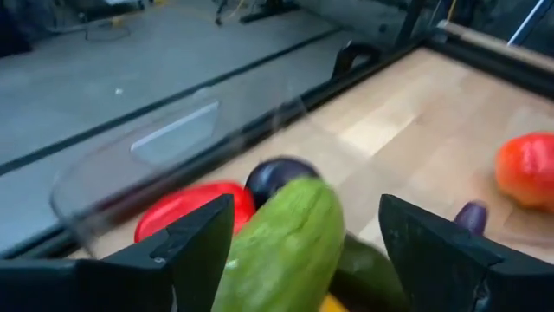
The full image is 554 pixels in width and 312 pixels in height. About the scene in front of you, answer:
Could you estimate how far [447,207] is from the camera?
0.928 feet

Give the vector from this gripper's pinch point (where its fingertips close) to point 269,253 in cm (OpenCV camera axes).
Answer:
(-1.4, 2.1, 0.9)

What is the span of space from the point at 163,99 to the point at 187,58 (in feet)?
1.812

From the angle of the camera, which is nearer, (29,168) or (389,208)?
(389,208)

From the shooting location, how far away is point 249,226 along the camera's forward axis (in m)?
0.123

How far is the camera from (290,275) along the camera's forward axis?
0.397 ft

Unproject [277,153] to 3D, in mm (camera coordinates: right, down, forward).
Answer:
(-2, -6, 316)

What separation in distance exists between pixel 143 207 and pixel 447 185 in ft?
1.018

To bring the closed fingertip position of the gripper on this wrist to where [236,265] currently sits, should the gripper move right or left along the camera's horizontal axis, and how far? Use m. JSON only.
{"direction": "left", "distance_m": 0.027}

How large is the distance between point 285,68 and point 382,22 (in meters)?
1.422

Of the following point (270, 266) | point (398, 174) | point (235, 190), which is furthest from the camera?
point (398, 174)

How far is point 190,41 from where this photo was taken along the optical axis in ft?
7.828

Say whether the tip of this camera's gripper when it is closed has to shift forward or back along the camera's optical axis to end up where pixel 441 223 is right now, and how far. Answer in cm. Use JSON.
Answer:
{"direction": "back", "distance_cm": 2.8}

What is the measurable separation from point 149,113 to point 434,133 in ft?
5.488

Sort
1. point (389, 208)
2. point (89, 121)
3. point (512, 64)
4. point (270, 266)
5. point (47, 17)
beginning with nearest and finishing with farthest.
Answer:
point (389, 208) → point (270, 266) → point (512, 64) → point (89, 121) → point (47, 17)

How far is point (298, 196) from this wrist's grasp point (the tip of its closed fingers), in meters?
0.034

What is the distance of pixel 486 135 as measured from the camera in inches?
14.50

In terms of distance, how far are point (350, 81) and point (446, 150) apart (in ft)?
0.530

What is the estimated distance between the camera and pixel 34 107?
1645 mm

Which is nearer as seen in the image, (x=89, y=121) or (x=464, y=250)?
(x=464, y=250)

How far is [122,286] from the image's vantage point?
0.043 metres

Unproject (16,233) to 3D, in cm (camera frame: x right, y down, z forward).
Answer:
(-103.3, 29.2, 108.8)

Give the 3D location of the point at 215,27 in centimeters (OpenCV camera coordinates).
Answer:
(-59.7, -123.4, 261.7)

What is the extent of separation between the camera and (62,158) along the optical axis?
1369mm

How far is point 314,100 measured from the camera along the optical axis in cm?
37.1

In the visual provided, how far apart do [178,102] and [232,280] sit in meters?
1.850

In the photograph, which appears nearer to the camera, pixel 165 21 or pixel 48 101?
pixel 48 101
